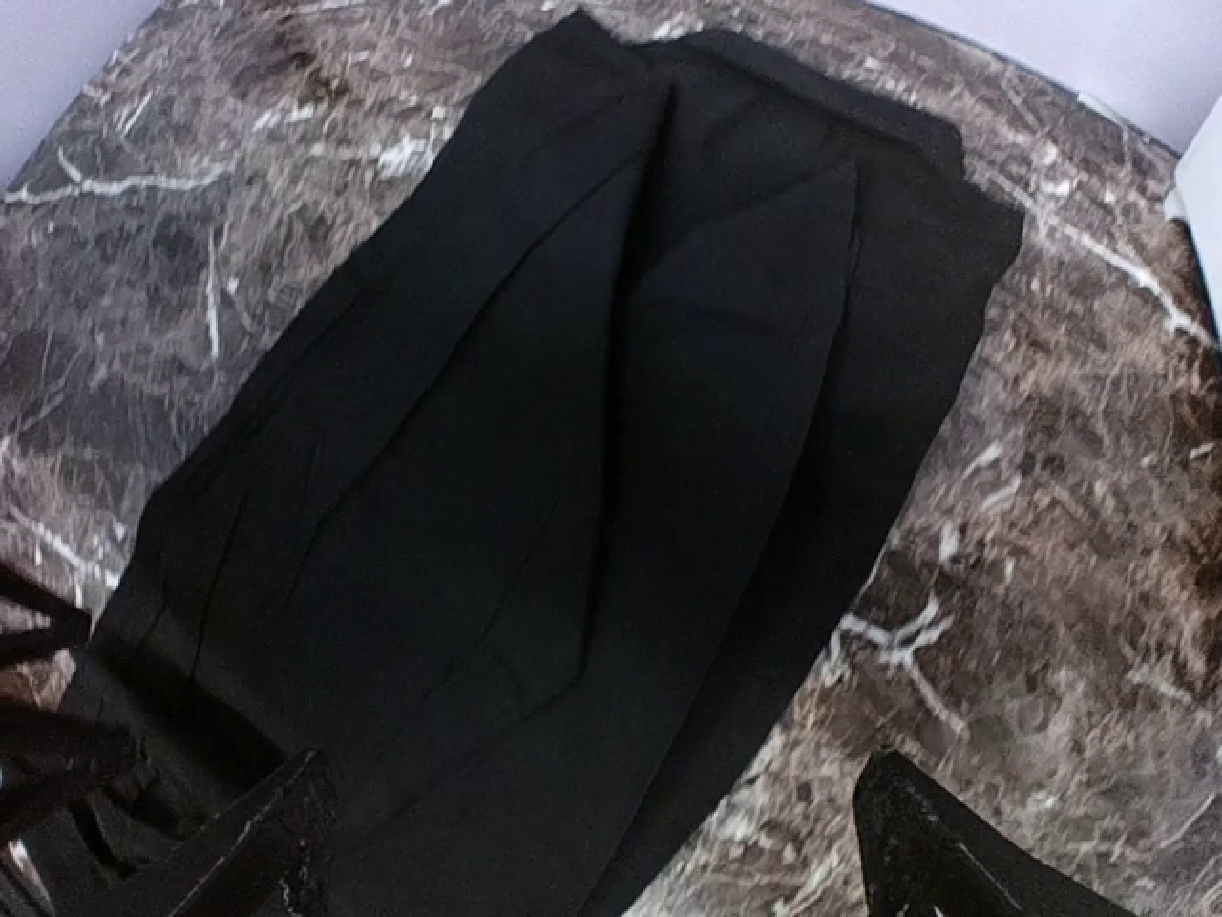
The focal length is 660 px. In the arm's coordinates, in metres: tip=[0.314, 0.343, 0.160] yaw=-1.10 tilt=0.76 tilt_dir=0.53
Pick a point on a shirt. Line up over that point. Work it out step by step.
Shirt: at (573, 438)
Going straight down, the gripper lands at: (619, 722)
Offset right in the picture ≈ -0.015 m
Offset up in the picture ≈ 0.102 m
Picture right, in the arm's axes = (cos(yaw), sin(yaw)) = (cos(-1.10), sin(-1.10)) = (0.454, -0.891)
Picture up, in the arm's axes = (-sin(yaw), cos(yaw)) = (0.891, 0.454)
Move = offset right × picture right + offset up × picture up = -0.015 × (0.454, -0.891) + 0.102 × (0.891, 0.454) = (0.084, 0.060) m
Goal = tip + move = (0.314, 0.343) + (0.084, 0.060) = (0.398, 0.403) m
Length of the move = √(0.084² + 0.060²) = 0.103 m
Lined up already (within 0.02 m)? 0.103 ≥ 0.02, so no
